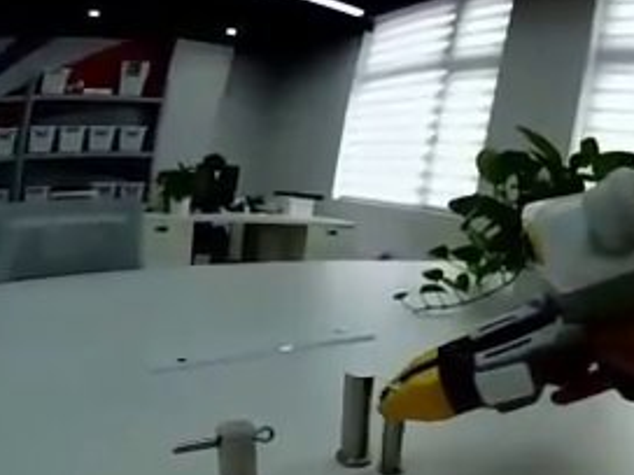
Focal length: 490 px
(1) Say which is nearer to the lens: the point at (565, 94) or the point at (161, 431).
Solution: the point at (161, 431)
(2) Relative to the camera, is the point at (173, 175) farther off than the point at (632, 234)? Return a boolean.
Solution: true
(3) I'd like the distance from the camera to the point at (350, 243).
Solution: about 3.58m
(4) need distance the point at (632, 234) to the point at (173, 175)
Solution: about 3.36m
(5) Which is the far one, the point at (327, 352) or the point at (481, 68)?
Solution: the point at (481, 68)
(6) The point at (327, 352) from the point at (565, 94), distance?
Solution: about 2.61m
